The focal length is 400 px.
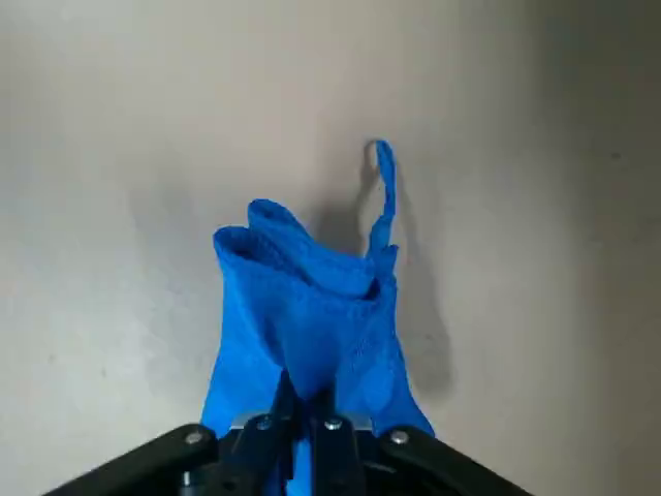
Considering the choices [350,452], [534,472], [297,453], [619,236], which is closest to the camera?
[350,452]

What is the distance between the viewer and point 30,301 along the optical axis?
0.815 feet

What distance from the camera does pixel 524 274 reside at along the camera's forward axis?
0.815ft

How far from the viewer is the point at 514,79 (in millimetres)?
229

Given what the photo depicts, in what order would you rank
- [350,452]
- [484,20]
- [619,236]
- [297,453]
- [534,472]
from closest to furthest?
[350,452]
[297,453]
[484,20]
[619,236]
[534,472]

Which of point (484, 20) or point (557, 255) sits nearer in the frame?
point (484, 20)

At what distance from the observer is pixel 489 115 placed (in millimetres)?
232

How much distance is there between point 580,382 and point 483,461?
83mm

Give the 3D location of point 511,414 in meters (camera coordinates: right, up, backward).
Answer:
(0.120, -0.110, -0.264)

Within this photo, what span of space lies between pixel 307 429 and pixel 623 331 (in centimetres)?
23.4

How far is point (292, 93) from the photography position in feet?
0.75

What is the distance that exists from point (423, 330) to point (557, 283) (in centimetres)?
8.8

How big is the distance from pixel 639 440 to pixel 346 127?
28.4 cm

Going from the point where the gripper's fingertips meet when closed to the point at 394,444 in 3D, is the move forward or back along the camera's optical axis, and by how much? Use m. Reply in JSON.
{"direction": "back", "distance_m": 0.055}

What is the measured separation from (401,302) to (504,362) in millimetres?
80

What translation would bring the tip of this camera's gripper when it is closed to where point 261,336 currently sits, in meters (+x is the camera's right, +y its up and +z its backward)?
(-0.019, 0.021, -0.001)

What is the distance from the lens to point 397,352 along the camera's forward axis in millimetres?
172

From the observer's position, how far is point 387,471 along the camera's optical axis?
0.10 metres

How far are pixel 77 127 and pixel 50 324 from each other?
12.4 centimetres

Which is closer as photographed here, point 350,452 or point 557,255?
point 350,452

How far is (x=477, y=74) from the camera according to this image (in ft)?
0.75

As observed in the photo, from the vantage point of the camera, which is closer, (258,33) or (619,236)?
(258,33)

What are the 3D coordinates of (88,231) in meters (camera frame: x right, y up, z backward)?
(-0.148, 0.011, -0.241)

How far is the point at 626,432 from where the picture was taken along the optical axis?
0.27m

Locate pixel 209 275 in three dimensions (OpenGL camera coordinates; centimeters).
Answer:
(-7.6, -1.6, -24.6)

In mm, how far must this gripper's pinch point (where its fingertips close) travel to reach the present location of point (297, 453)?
31

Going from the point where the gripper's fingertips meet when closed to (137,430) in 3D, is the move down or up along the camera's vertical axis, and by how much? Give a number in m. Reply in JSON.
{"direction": "down", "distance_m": 0.066}
